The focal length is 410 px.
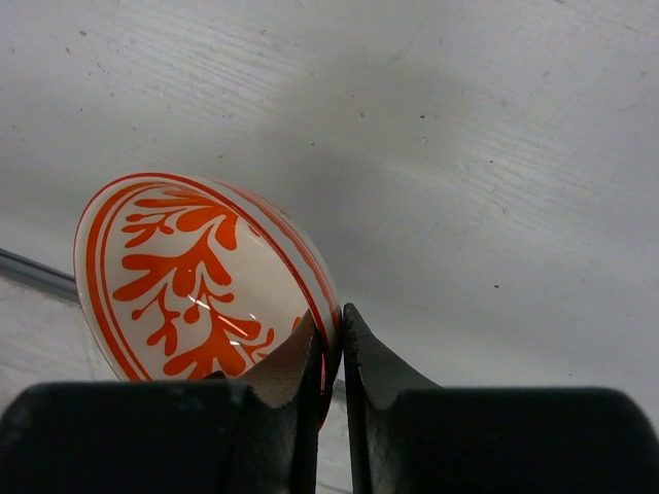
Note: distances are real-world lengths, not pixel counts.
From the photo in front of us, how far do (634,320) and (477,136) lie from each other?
151 mm

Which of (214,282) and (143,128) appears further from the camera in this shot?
(143,128)

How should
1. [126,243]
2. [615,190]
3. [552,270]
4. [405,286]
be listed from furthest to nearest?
[405,286] > [552,270] > [615,190] > [126,243]

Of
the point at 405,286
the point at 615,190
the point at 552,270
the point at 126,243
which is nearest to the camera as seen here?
the point at 126,243

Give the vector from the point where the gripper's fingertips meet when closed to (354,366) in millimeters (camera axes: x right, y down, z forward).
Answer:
(5, 7, -60)

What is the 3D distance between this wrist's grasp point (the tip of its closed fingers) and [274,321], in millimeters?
45

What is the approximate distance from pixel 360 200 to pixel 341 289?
6.7cm

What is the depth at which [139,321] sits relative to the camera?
0.582ft

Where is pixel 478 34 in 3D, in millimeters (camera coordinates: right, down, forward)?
(62, -97, 177)

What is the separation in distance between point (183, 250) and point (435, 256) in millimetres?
141

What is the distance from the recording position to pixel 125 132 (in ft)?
0.78

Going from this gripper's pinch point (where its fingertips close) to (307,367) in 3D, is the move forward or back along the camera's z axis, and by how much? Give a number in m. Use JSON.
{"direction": "back", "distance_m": 0.061}

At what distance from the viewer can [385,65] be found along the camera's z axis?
7.52 inches

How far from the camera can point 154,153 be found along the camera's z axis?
0.24 meters

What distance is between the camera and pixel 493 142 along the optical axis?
0.20 m

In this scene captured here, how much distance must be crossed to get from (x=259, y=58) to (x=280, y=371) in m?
0.17

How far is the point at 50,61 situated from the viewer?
223 mm

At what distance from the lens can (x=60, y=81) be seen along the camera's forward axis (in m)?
0.23

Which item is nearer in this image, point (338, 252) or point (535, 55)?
point (535, 55)

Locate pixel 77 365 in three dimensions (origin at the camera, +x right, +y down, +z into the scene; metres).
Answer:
(-0.244, 0.105, 0.375)

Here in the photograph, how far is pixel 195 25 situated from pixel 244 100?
41 mm

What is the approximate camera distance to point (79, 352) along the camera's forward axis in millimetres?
363

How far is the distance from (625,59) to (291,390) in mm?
196

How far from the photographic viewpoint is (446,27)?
178mm

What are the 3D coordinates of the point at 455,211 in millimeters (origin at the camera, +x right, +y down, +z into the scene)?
(65, -23, 224)

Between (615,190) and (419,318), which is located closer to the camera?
(615,190)

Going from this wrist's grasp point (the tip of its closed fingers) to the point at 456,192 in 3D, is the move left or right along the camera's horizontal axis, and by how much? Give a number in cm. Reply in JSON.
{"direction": "right", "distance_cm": 6.6}
